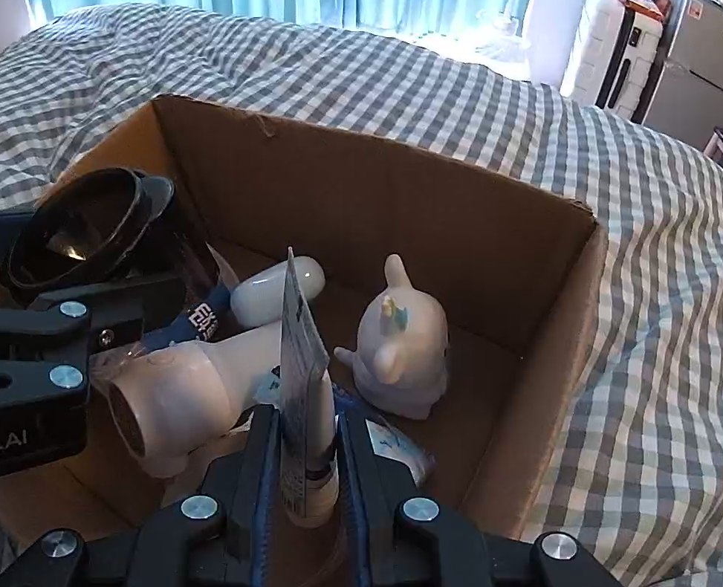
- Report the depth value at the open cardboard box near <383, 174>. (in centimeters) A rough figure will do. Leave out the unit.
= 18
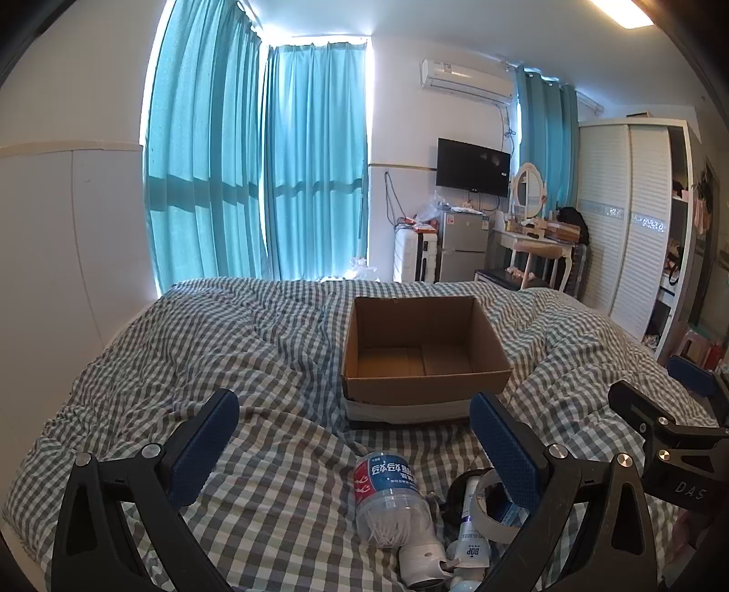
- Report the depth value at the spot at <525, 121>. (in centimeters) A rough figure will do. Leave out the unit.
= 187
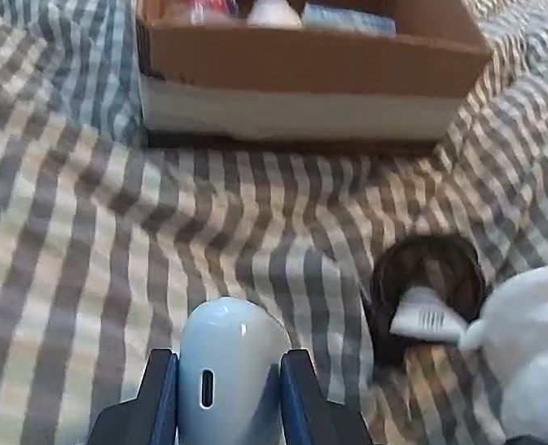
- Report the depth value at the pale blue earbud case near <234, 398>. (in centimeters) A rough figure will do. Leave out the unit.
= 11
